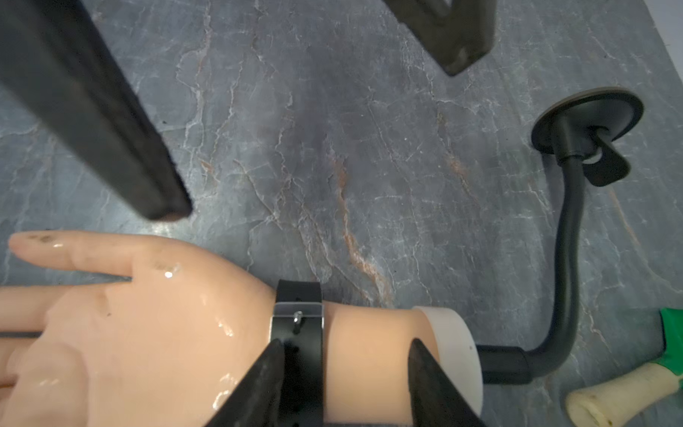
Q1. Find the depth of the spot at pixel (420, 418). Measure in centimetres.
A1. Approx. 8.0 centimetres

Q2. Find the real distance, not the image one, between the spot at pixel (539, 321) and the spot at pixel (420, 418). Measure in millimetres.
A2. Approx. 154 millimetres

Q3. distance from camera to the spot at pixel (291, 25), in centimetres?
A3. Approx. 21.4 centimetres

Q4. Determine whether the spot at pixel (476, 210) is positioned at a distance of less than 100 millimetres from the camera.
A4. Nope

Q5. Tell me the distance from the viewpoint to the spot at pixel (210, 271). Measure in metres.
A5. Approx. 0.113 metres

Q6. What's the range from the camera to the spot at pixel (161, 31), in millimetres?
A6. Approx. 185 millimetres

